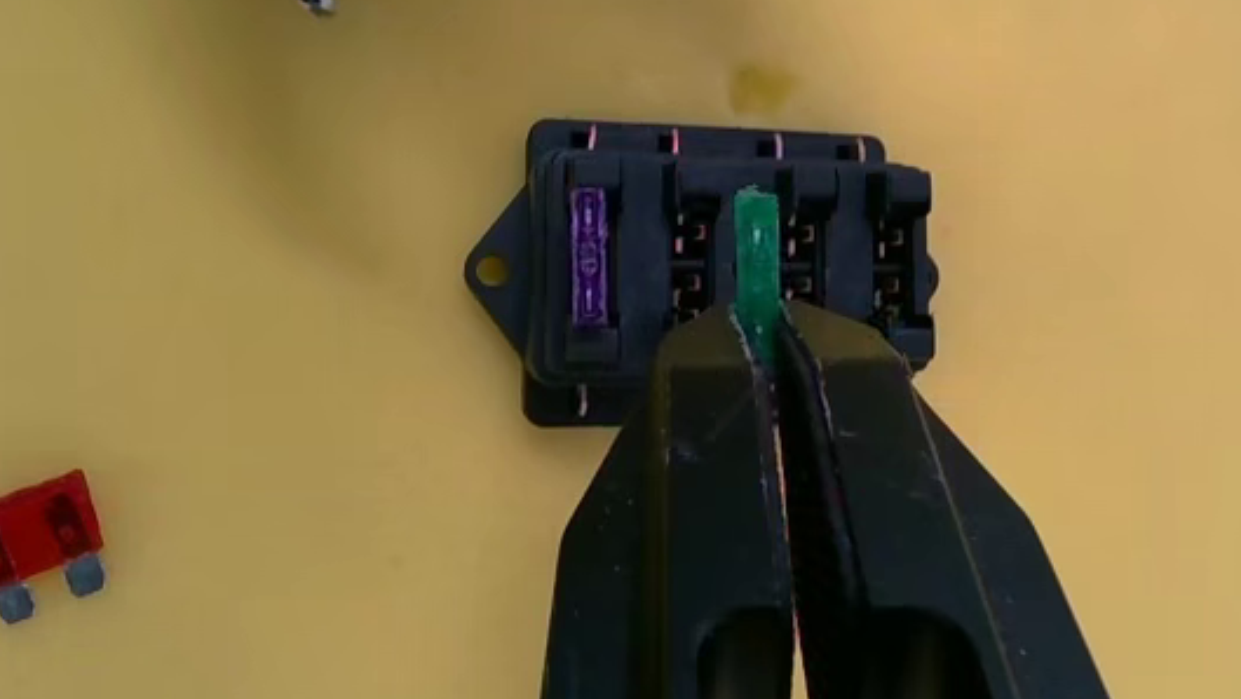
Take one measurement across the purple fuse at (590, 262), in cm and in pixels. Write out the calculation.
Physical size ~ 2.1 cm
Edge pixels: (590, 186), (590, 327)
Size in the image = 327 - 186 = 141 px
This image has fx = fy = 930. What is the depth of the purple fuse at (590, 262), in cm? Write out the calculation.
Depth = focal length * physical size / size in the image = 930 * 2.1 / 141 = 13.9 cm
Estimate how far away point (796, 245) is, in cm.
15.0
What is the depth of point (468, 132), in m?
0.151
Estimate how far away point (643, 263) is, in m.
0.142
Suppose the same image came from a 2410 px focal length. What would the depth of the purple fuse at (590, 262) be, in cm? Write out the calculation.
Depth = focal length * physical size / size in the image = 2410 * 2.1 / 141 = 35.9 cm
